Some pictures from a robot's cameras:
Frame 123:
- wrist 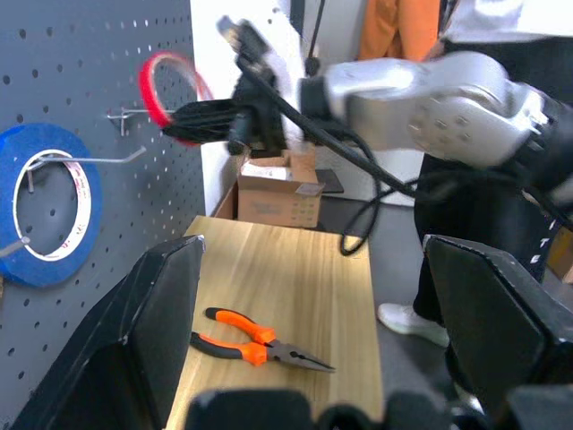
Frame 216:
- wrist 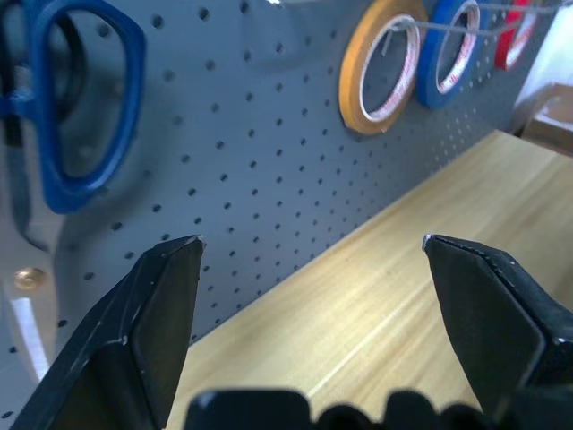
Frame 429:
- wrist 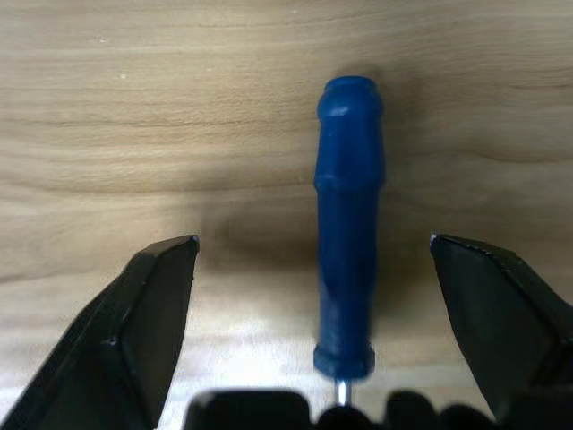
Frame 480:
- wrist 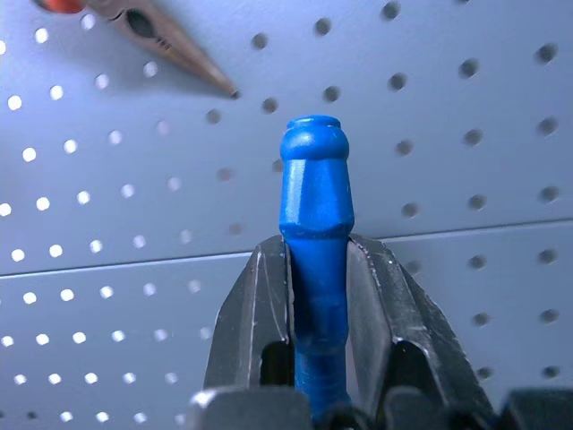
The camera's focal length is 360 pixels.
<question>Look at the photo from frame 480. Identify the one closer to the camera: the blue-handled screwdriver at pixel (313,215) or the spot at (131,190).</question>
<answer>It looks like the blue-handled screwdriver at pixel (313,215) is nearer.</answer>
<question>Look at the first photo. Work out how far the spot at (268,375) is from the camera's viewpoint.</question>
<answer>Looks like 359mm.</answer>
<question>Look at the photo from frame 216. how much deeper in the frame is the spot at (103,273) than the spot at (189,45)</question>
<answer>It's 36mm farther away.</answer>
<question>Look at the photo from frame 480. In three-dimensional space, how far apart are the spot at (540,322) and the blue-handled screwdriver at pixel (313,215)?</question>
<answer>I'd say 137mm.</answer>
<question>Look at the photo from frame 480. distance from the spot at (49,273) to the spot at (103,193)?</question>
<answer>Approximately 51mm.</answer>
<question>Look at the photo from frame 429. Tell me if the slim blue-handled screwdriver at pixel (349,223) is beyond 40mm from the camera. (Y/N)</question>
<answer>Y</answer>
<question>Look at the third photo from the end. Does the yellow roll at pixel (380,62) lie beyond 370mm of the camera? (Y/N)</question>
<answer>N</answer>
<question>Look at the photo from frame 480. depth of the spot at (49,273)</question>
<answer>It's roughly 176mm from the lens.</answer>
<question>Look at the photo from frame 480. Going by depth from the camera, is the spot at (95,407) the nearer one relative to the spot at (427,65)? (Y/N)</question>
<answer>N</answer>
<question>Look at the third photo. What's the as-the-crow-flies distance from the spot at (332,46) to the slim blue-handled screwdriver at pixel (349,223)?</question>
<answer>Best guess: 60mm.</answer>
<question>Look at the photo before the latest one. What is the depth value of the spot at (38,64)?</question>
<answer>123mm.</answer>
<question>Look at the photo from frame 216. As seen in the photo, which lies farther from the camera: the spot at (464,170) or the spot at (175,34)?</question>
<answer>Looks like the spot at (464,170).</answer>
